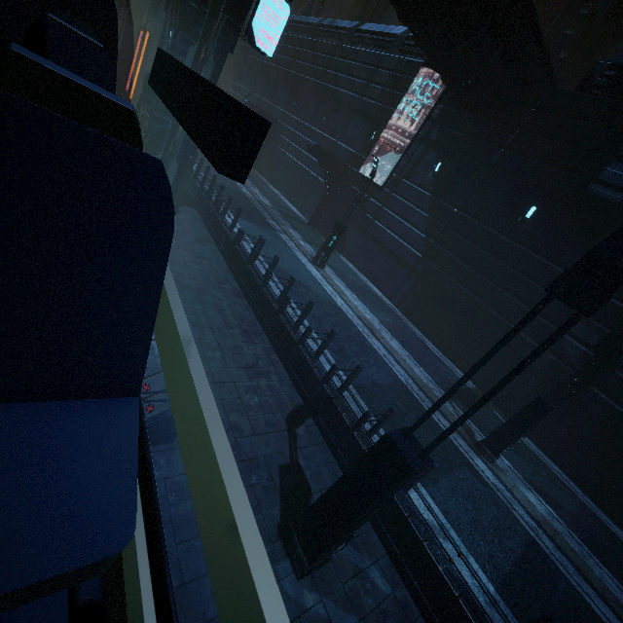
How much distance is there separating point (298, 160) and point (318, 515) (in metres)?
27.7

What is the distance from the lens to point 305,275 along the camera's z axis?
45.9 ft

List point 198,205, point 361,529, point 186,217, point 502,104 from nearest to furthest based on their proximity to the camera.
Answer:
point 361,529, point 186,217, point 198,205, point 502,104

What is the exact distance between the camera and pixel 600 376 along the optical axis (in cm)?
1052

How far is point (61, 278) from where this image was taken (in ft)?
2.36

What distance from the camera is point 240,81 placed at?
37.4 m

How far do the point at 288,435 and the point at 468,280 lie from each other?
41.6ft

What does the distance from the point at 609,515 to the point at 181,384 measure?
53.2 feet

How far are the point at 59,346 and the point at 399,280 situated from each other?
18.3 m

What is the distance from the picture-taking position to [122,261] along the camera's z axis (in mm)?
776

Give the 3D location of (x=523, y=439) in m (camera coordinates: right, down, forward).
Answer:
(8.36, 5.05, 12.30)

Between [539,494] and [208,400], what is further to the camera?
[539,494]

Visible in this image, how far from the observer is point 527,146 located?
45.9 feet

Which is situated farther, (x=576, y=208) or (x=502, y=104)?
(x=502, y=104)

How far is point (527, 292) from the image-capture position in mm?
13273

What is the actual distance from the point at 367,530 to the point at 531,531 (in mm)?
5443

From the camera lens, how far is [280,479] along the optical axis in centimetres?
525

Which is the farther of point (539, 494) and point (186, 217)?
point (186, 217)

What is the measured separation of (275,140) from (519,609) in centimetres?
3297

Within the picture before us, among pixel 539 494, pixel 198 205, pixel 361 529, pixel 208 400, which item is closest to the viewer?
pixel 208 400

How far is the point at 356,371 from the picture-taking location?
23.5 feet

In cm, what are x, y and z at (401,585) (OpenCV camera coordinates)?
(141, 430, 489)

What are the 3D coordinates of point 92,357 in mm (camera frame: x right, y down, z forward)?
(-588, 124, 838)
